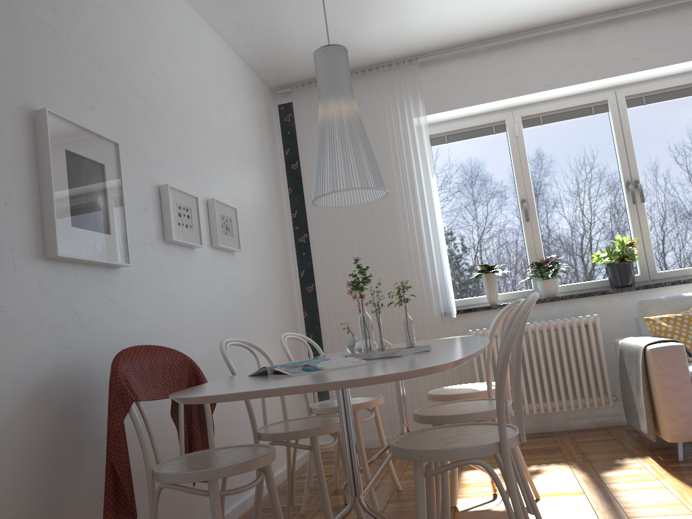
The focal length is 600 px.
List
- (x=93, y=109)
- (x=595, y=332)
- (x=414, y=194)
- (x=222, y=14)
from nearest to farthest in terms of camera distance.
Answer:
(x=93, y=109) → (x=222, y=14) → (x=595, y=332) → (x=414, y=194)

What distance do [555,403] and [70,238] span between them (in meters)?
3.23

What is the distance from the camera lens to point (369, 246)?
455 centimetres

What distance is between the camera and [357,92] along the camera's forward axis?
4.66 metres

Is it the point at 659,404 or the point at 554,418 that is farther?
the point at 554,418

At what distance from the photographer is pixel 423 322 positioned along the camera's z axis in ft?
14.5

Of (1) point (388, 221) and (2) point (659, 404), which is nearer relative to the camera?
(2) point (659, 404)

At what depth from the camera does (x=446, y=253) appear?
444 cm

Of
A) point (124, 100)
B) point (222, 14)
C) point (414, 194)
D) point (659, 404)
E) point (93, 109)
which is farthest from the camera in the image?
point (414, 194)

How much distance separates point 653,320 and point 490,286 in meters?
1.15

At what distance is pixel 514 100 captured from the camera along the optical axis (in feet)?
14.9

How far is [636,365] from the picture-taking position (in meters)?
3.37

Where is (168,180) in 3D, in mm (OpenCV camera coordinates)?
(-876, -440, 2959)

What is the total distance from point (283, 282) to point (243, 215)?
755mm

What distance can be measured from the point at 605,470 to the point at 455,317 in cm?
154

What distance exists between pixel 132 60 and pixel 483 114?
2.86m

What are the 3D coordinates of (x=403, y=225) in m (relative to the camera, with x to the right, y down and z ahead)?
(0.43, -0.34, 4.51)

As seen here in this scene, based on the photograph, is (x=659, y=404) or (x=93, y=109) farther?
(x=659, y=404)

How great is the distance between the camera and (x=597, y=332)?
4.02 meters

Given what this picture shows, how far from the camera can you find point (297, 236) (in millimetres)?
4793

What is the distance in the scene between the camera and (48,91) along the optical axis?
218 cm

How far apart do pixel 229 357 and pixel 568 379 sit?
2517 millimetres

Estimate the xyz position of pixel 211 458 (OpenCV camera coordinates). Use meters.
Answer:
(-0.46, 0.64, 2.04)
